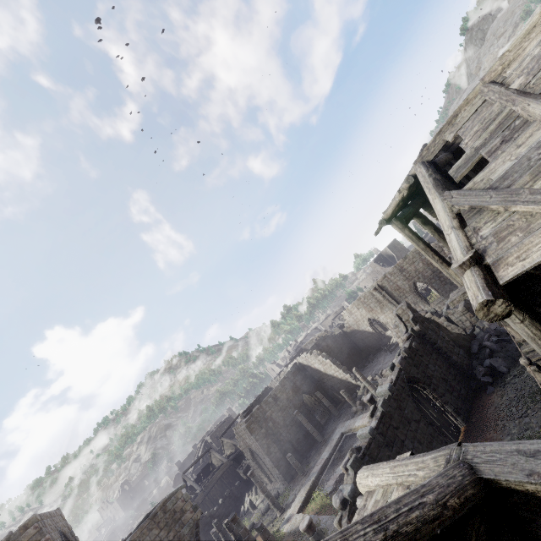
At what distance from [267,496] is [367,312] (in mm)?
23285

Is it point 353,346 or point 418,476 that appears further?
point 353,346

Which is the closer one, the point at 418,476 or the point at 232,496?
the point at 418,476

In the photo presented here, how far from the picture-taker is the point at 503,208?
521cm

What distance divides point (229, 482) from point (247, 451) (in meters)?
11.7

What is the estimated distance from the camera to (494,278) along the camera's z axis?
4938mm

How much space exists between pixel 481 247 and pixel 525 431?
10.1 meters

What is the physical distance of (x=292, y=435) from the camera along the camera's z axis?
94.5 feet

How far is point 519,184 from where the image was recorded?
520 cm

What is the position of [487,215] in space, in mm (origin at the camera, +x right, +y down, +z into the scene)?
(4528, -1156, 5648)

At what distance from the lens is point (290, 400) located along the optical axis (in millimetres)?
31203

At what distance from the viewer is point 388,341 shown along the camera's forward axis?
3616 centimetres

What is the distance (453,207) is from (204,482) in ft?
159

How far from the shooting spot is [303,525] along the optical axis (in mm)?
10820

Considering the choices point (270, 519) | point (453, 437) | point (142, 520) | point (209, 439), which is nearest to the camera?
point (453, 437)

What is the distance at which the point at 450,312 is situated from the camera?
2002 centimetres

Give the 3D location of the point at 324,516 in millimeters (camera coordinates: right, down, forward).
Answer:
(3389, 15504, 17078)

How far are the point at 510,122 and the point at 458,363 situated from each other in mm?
13781

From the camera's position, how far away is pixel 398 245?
201 feet

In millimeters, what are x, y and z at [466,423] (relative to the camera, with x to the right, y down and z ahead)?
(9778, 7624, 13516)

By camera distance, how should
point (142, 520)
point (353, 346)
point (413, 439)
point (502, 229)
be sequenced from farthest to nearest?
1. point (353, 346)
2. point (142, 520)
3. point (413, 439)
4. point (502, 229)

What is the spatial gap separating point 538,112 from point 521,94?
1043mm
